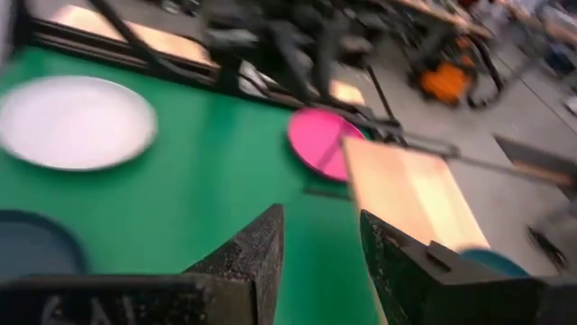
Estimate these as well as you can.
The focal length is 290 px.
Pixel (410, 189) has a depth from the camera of 40.1 cm.
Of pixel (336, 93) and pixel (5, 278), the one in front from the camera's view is pixel (5, 278).
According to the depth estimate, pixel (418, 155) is 46.2 cm from the camera.
